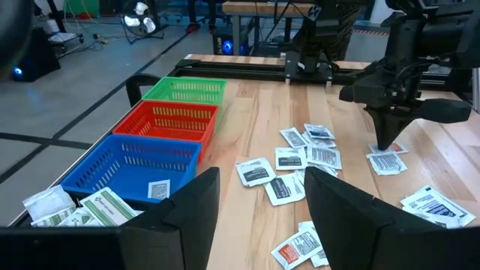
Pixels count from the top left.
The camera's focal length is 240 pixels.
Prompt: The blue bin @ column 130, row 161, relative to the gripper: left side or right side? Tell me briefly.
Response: Left, judging by the image.

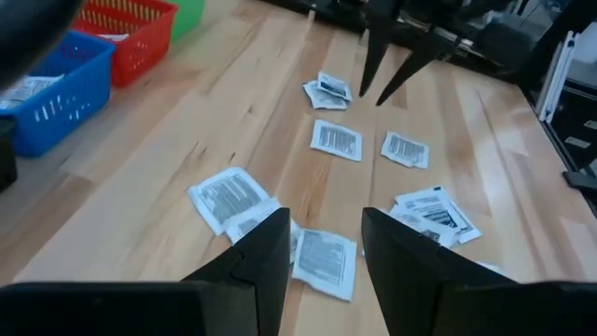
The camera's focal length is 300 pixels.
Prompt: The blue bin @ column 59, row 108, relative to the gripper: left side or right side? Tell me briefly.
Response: Left, judging by the image.

